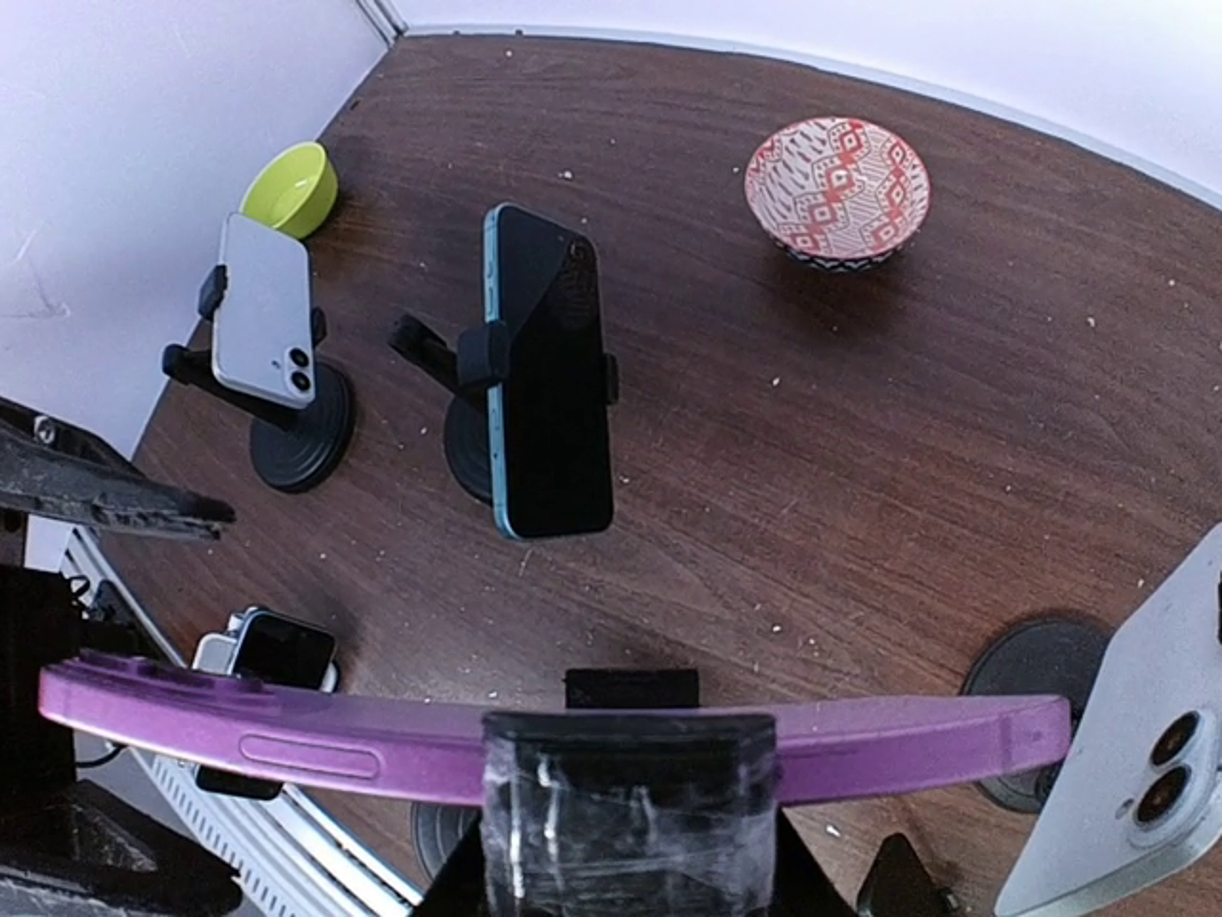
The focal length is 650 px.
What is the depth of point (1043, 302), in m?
0.360
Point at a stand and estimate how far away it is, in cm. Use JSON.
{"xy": [1051, 654], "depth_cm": 29.1}
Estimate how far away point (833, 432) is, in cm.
37.8
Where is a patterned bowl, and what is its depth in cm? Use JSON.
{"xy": [837, 190], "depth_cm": 41.0}
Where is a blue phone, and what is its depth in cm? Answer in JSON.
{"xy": [548, 438], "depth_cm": 27.5}
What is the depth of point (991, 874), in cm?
27.3
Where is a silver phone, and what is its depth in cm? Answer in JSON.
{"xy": [260, 323], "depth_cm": 35.3}
